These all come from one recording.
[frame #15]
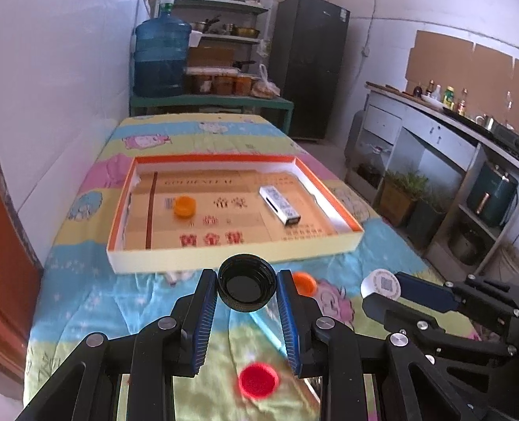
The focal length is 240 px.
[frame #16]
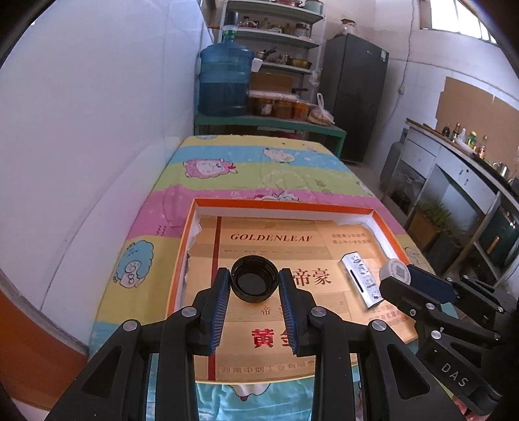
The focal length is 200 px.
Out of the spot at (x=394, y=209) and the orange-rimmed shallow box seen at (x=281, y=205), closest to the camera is the orange-rimmed shallow box seen at (x=281, y=205).
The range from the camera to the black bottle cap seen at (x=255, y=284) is 123 millimetres.
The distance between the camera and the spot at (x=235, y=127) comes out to 1300 millimetres.
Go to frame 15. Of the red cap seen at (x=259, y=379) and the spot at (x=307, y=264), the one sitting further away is the spot at (x=307, y=264).
